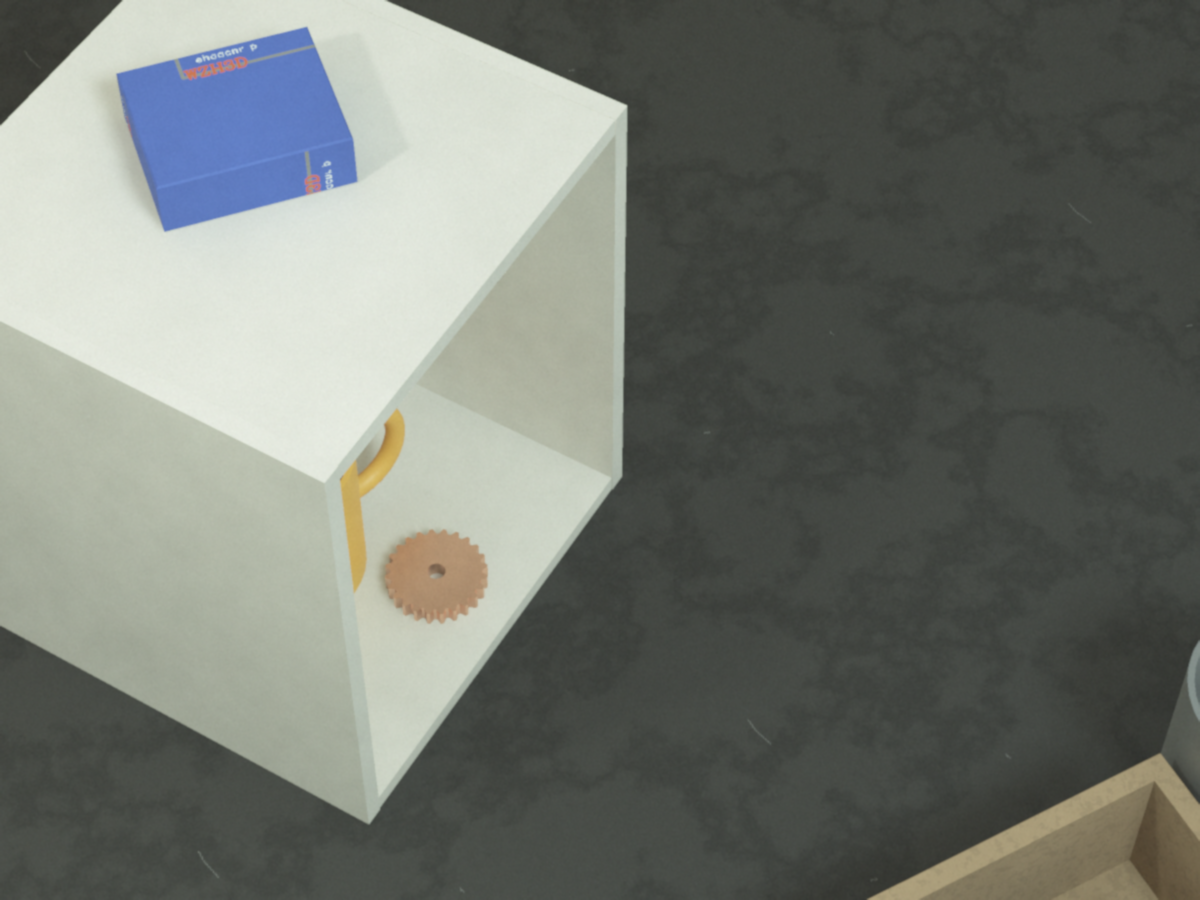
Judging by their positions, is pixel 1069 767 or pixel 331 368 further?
pixel 1069 767

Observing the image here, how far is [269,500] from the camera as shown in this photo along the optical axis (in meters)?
1.123

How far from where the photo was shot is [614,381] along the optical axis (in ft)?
4.420

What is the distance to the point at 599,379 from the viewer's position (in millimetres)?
1351

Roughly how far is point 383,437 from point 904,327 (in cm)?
27.9

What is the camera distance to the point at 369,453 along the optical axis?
1.418 meters

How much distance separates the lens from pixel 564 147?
3.909 feet

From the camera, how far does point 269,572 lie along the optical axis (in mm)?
1169

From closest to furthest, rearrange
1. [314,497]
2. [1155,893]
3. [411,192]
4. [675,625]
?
[314,497] < [411,192] < [1155,893] < [675,625]

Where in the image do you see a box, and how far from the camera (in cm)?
(237,128), 116.0 cm

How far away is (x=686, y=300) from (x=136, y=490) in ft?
1.318

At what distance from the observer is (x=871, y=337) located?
1.475 meters

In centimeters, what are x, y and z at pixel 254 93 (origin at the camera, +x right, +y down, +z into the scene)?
(-14.3, -14.7, 117.2)

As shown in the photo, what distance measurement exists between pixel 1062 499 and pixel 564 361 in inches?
10.36

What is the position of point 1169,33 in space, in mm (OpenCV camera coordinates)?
(323, -236, 1606)

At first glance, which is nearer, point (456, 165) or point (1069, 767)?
point (456, 165)

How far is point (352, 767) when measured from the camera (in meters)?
1.267

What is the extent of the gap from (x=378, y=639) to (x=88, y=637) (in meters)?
0.136
